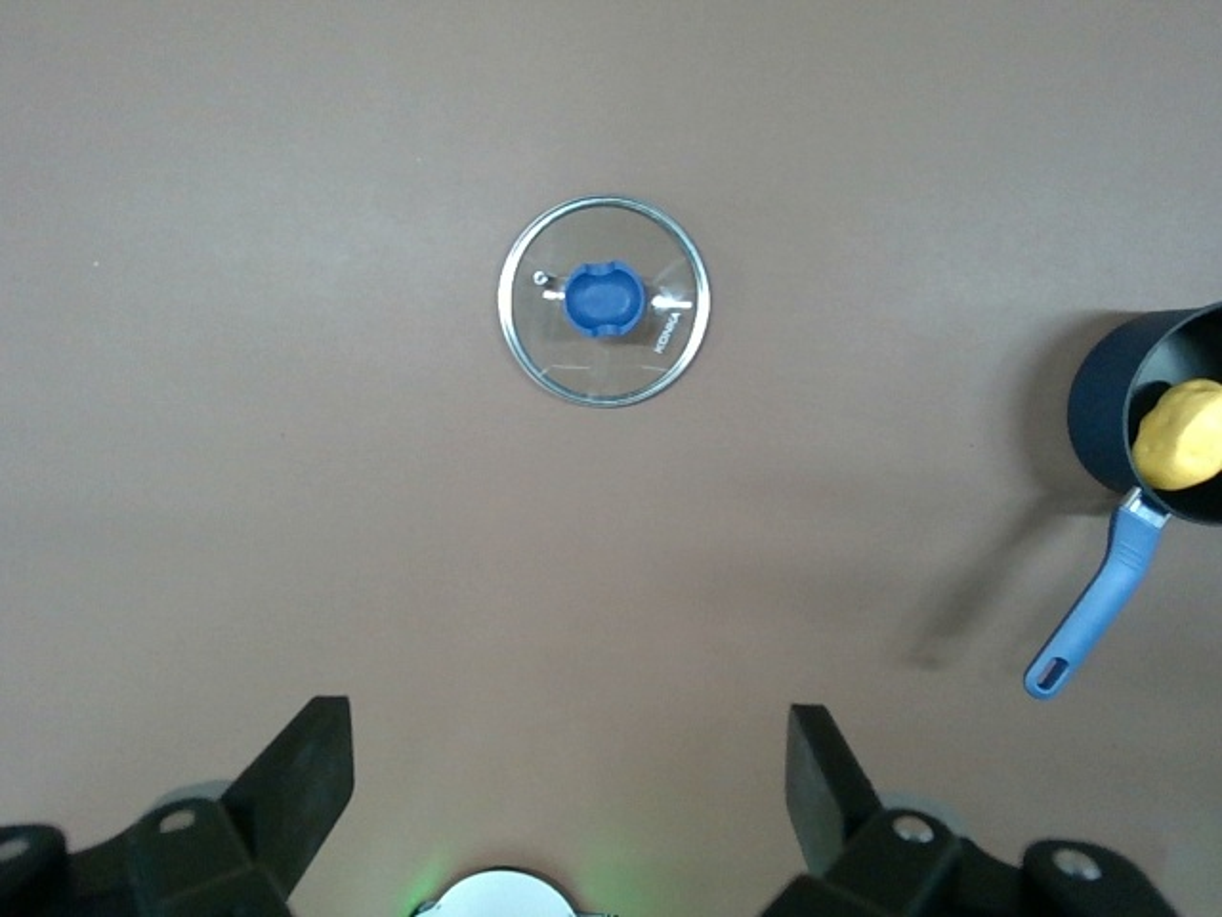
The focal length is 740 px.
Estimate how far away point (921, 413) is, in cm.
63.2
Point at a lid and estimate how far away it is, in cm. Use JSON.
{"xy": [604, 281], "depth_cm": 56.6}
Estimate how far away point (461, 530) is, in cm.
65.3
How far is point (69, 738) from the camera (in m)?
0.689
